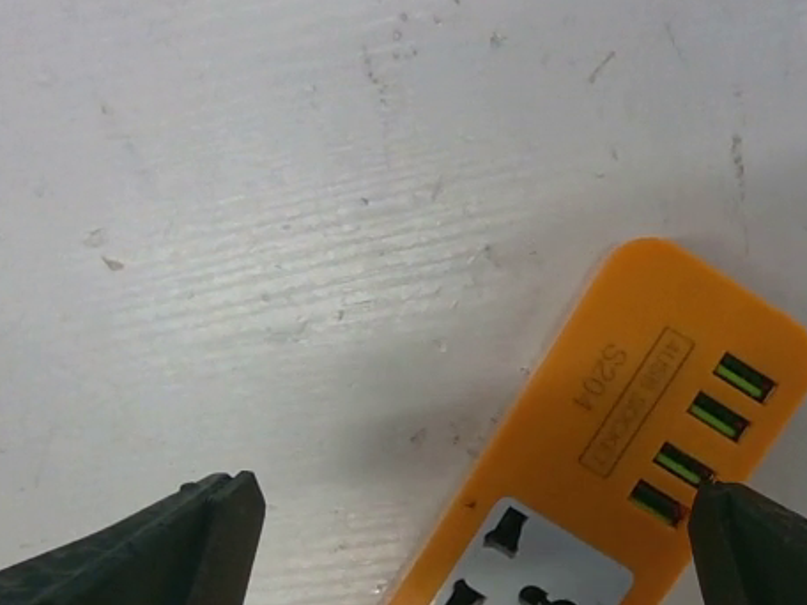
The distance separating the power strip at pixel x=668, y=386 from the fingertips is 1.8 in.
